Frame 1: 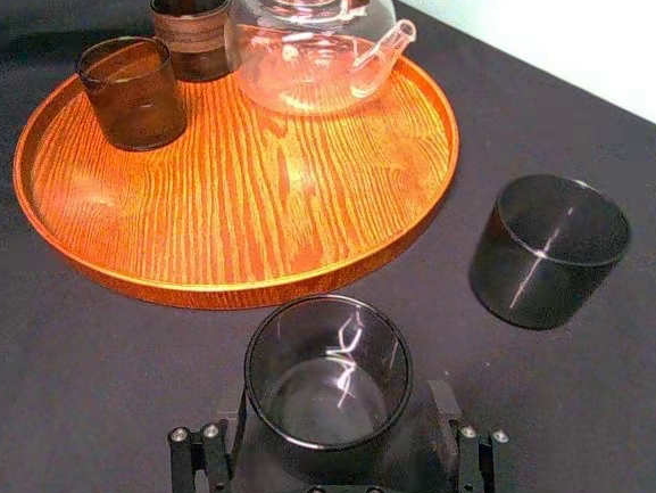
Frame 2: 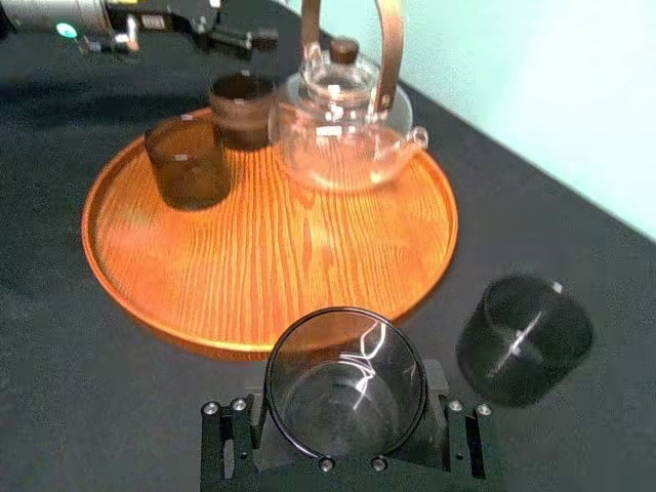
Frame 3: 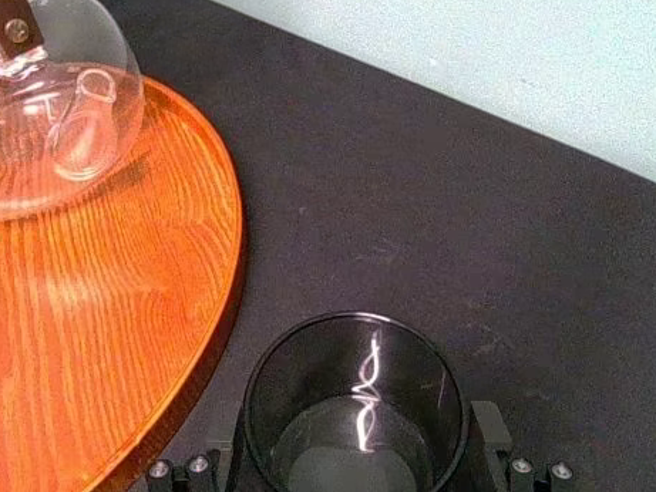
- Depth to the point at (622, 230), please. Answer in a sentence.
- Seen from the camera, the point at (622, 230) lies at a depth of 278 mm.
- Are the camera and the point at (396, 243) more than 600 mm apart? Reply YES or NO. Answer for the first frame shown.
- NO
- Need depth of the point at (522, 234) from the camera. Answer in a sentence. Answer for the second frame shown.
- In camera coordinates, the point at (522, 234) has a depth of 372 mm.
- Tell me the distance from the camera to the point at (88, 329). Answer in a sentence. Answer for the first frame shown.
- Relative to the camera, the point at (88, 329) sits at a depth of 246 mm.
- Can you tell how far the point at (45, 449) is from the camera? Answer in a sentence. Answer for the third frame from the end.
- The z-distance from the camera to the point at (45, 449) is 204 mm.
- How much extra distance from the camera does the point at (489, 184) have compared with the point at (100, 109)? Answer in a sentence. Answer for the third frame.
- With the point at (100, 109) set to zero depth, the point at (489, 184) sits at 48 mm.
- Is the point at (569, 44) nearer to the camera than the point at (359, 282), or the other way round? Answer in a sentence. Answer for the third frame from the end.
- In the comparison between the point at (359, 282) and the point at (569, 44), the closer to the camera is the point at (359, 282).
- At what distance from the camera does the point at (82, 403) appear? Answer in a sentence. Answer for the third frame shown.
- Looking through the camera, the point at (82, 403) is about 226 mm away.
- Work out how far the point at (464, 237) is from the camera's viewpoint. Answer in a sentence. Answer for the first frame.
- The z-distance from the camera to the point at (464, 237) is 293 mm.
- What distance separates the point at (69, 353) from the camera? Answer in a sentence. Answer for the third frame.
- The image puts the point at (69, 353) at a depth of 241 mm.
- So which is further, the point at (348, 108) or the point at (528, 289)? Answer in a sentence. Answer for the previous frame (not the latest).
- Given the point at (348, 108) and the point at (528, 289), the farther one from the lens is the point at (348, 108).
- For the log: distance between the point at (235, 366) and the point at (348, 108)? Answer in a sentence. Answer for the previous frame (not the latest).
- From the point at (235, 366) to the point at (348, 108) it is 229 mm.
